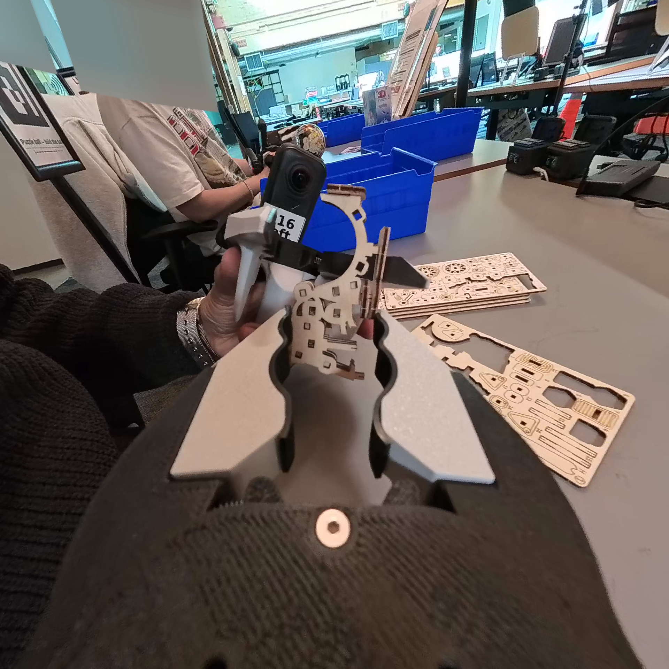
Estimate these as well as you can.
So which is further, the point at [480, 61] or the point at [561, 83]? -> the point at [480, 61]
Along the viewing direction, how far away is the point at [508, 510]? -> approx. 6 centimeters
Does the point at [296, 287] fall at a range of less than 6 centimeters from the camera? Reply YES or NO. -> NO
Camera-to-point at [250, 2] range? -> approx. 432 centimeters
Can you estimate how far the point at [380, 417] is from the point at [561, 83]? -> approx. 247 centimeters
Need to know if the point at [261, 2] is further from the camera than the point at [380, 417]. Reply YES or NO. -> YES
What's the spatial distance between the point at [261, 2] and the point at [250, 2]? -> approx. 16 centimeters
